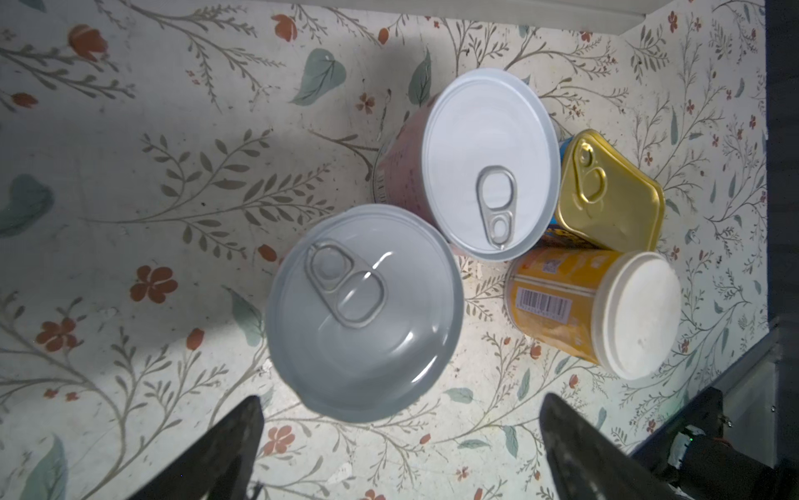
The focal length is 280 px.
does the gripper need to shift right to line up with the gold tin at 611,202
yep
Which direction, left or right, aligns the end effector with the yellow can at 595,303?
For the yellow can at 595,303, it's right.
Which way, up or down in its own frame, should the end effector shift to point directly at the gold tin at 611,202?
For pointing at the gold tin at 611,202, the required vertical shift in gripper coordinates is up.
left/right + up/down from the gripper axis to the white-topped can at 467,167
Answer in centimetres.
In the tool frame, pointing the fingers straight at the white-topped can at 467,167 calls for a shift of 2.9 centimetres to the right and 6.4 centimetres up.
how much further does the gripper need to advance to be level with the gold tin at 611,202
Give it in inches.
4.1 inches more.
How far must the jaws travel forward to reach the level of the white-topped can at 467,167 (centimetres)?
Roughly 5.6 centimetres ahead of the tips.
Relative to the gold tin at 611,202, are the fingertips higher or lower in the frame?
The fingertips are lower in the frame.
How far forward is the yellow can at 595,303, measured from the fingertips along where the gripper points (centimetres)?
About 5.6 centimetres along the axis.
